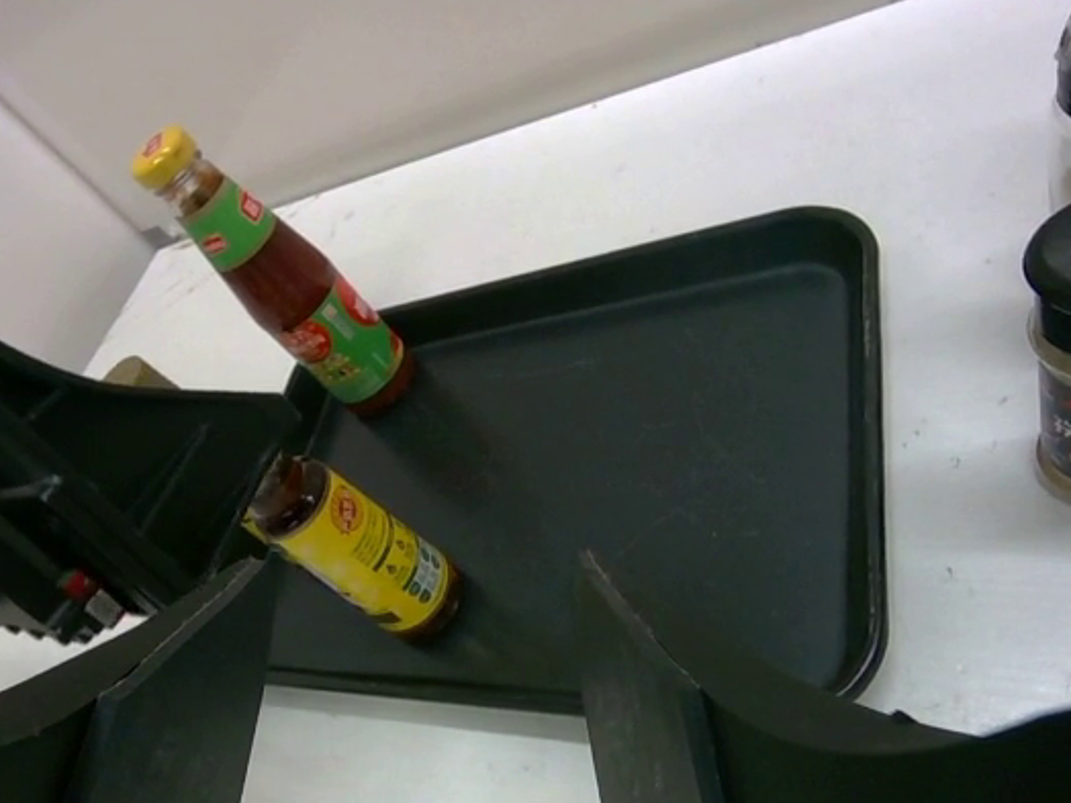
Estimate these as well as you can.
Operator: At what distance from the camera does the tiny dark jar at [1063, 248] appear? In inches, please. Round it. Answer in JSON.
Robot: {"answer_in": 8}
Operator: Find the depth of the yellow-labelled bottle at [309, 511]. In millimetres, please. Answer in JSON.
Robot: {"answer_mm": 313}
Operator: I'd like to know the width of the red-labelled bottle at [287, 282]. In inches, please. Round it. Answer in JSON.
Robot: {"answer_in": 2}
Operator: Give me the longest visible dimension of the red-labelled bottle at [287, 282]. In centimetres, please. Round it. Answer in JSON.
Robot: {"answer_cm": 19}
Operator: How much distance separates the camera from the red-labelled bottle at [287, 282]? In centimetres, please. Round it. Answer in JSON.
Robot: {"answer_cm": 42}
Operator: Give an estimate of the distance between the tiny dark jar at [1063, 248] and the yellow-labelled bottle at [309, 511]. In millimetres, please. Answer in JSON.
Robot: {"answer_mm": 248}
